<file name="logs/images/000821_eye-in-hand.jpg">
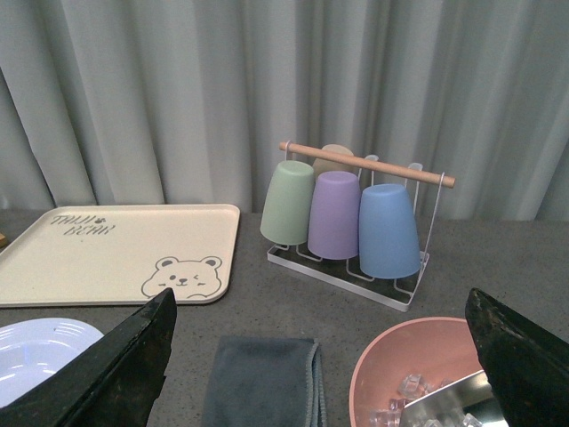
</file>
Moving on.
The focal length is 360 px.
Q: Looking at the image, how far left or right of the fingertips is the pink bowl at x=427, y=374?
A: right by 133 millimeters
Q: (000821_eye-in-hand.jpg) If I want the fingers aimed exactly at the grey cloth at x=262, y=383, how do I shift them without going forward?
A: left by 32 millimeters, down by 268 millimeters
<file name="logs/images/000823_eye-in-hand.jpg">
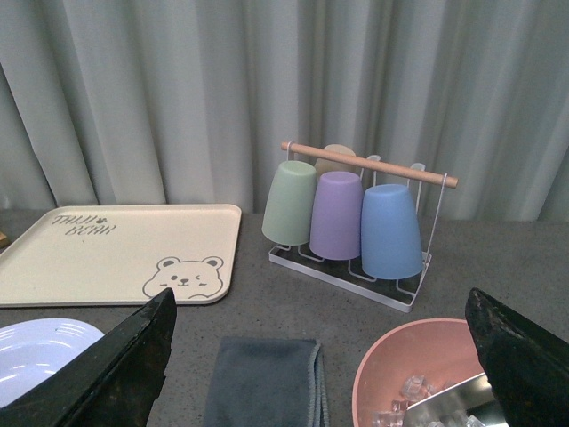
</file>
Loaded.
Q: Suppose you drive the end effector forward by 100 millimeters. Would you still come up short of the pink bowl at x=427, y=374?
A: yes
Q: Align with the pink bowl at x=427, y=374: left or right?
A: right
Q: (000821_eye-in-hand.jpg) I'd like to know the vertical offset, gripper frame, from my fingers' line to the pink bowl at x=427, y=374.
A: down by 240 millimeters
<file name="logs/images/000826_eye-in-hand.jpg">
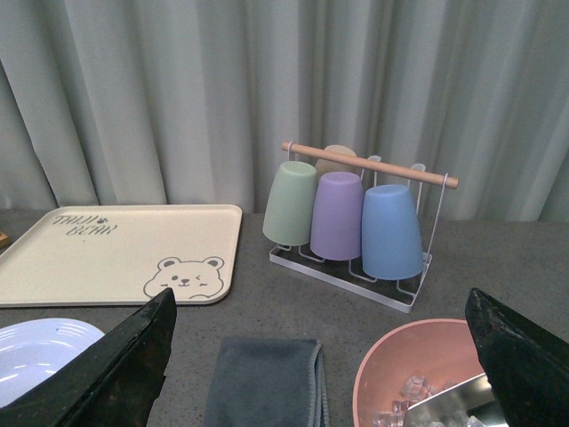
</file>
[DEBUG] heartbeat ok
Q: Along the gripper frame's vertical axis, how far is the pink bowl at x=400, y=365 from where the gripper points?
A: down by 222 millimeters
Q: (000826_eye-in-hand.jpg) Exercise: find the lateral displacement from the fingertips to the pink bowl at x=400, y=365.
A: right by 102 millimeters
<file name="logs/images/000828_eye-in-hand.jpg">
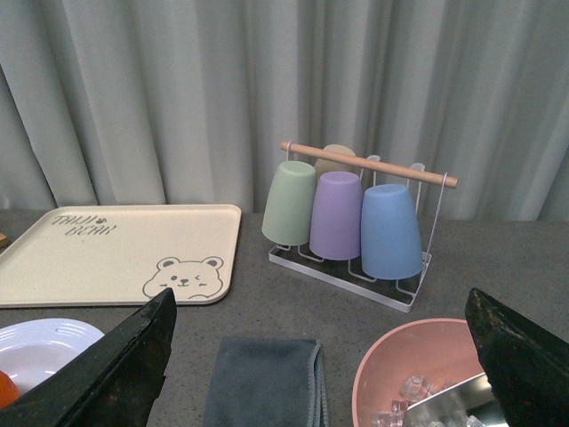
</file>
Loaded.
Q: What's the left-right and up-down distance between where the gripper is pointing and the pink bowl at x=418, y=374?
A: right by 123 millimeters, down by 237 millimeters
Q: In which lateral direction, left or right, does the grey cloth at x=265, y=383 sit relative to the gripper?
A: left
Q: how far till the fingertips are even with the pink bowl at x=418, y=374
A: ~147 millimeters
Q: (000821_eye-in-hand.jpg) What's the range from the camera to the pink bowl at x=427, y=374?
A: ~349 millimeters
